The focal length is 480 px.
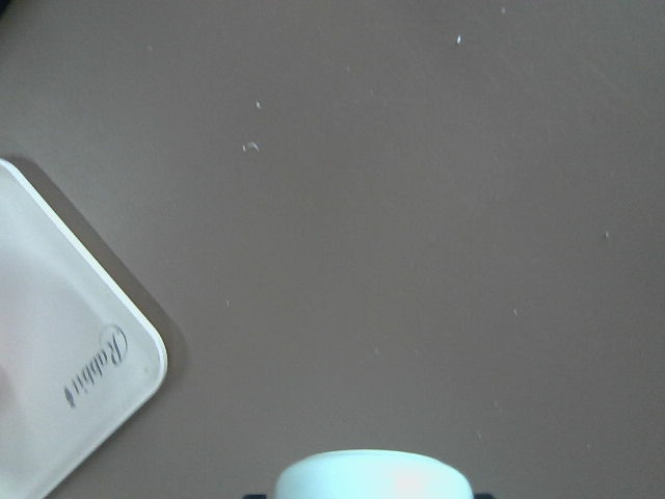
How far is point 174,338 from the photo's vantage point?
370 mm

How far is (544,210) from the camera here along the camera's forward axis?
293 mm

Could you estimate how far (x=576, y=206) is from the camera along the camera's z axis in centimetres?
28.9

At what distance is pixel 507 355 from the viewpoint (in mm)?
317

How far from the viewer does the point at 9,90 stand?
352mm

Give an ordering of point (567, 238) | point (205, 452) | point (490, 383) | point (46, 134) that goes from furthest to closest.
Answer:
point (205, 452) → point (46, 134) → point (490, 383) → point (567, 238)

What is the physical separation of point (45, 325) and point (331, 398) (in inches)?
9.36

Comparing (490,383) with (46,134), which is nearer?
(490,383)

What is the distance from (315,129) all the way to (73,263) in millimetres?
214

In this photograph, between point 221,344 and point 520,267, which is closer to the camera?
point 520,267

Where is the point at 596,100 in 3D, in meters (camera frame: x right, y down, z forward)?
(0.150, -0.086, 0.274)

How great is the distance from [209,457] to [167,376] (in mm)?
74

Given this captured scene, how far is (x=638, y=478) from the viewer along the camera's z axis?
1.035 ft

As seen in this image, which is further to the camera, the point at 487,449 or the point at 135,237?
the point at 135,237

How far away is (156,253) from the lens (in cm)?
35.7

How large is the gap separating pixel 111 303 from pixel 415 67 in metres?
0.276

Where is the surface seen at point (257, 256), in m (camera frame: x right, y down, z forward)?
(-0.053, 0.003, 0.340)

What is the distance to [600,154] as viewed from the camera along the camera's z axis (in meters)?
0.280

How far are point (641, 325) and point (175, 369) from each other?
0.325 meters

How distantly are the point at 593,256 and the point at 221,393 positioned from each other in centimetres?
27.7

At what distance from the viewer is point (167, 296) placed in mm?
363

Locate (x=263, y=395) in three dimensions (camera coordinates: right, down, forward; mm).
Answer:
(-52, 108, 364)

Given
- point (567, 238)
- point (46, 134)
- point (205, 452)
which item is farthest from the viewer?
point (205, 452)
